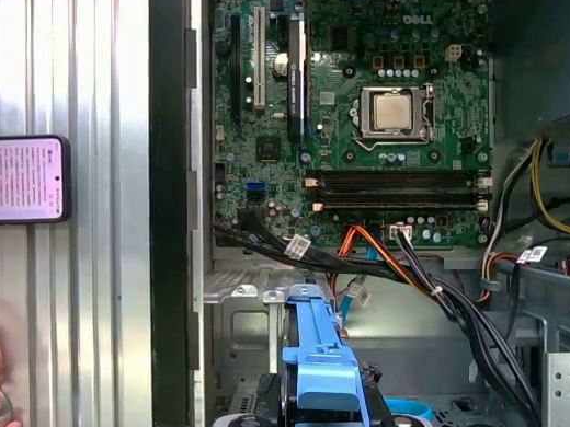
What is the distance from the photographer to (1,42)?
0.41 m

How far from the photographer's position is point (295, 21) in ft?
1.04

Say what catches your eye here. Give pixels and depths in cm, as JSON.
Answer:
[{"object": "phone", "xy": [4, 177], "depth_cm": 39.6}]

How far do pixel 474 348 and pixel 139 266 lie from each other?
29.2cm

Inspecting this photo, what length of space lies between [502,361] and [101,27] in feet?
1.48

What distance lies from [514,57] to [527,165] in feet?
0.30

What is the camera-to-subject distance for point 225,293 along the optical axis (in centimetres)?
26.4

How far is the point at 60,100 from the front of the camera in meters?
0.41

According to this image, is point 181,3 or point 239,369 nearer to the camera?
point 181,3

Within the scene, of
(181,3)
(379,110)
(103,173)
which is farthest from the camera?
(103,173)

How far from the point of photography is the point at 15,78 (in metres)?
0.41

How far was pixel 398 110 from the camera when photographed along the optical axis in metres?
0.38

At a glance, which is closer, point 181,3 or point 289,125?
point 181,3

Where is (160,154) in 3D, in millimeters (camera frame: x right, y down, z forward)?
(-65, -31, 229)

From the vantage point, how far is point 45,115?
0.41m

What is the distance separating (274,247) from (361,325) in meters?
0.13

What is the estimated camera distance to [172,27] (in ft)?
0.75

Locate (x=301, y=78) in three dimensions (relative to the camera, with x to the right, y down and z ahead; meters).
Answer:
(0.013, -0.099, 0.318)
